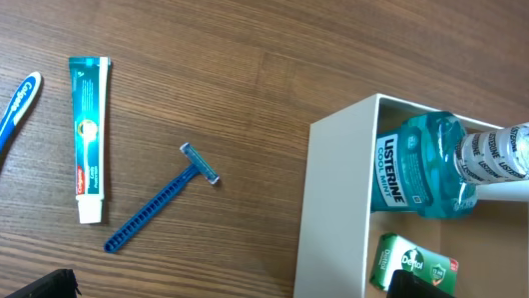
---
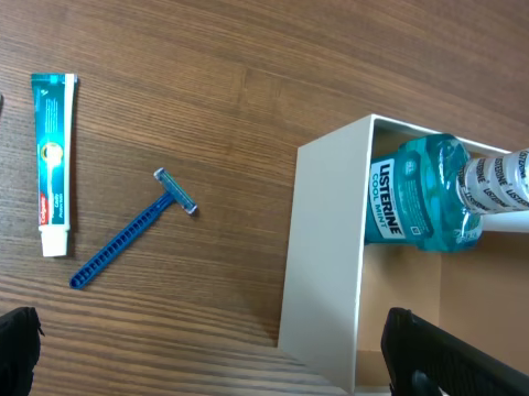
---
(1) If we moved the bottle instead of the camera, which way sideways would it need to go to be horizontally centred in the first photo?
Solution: left
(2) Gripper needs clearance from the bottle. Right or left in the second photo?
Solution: left
